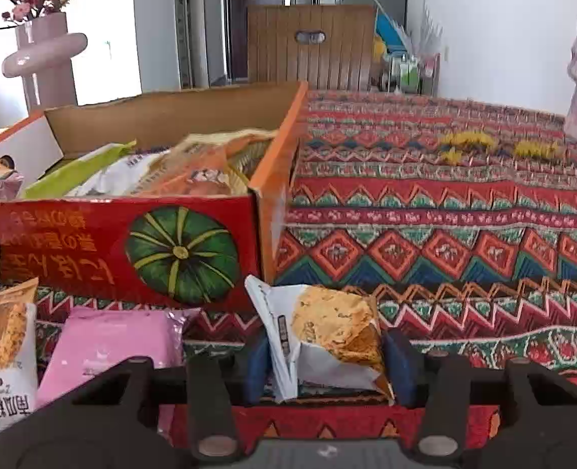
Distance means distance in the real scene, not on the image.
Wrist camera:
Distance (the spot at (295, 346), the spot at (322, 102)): 48 cm
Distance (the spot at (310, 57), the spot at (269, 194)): 102 cm
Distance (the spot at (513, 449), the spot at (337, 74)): 115 cm
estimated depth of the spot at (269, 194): 17 cm
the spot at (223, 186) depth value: 18 cm
